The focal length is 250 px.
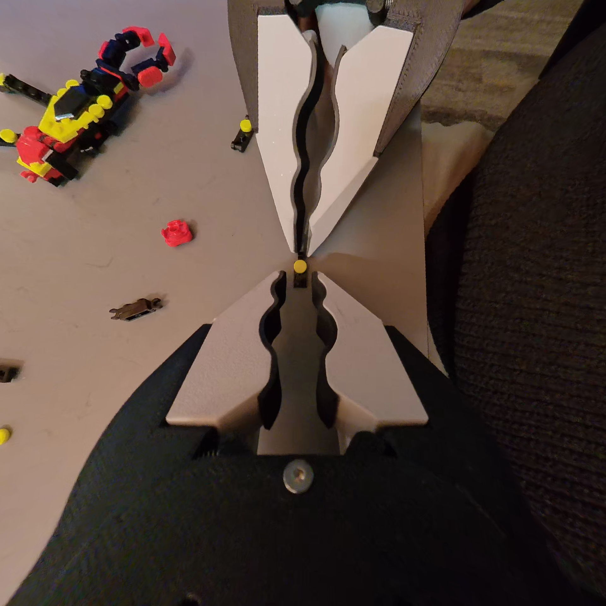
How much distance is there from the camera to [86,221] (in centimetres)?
16.2

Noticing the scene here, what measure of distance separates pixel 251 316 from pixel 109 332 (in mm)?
105

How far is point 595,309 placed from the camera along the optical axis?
0.368 feet

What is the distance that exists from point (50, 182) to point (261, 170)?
0.133 m

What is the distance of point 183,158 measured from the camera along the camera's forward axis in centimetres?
17.5

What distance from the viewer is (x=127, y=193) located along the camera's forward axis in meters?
0.168

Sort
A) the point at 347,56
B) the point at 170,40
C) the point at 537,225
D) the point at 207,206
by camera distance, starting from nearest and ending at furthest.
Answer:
the point at 347,56, the point at 537,225, the point at 207,206, the point at 170,40

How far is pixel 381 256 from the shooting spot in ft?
0.540

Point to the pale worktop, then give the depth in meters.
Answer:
(98, 262), 0.157 meters

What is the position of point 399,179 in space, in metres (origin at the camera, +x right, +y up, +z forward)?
(0.067, 0.086, 0.177)

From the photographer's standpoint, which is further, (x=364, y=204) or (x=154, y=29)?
(x=154, y=29)

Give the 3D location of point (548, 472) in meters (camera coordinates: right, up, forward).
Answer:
(0.104, -0.072, 0.108)

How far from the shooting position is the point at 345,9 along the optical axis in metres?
0.105

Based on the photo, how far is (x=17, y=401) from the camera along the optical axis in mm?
139

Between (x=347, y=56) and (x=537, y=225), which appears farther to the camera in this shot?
(x=537, y=225)

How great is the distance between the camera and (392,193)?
17.5 centimetres

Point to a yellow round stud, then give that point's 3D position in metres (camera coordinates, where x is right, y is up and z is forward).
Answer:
(300, 266), at (-0.002, 0.023, 0.157)

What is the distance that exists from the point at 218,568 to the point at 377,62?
15.4 cm

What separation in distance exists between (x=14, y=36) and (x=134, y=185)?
0.537ft
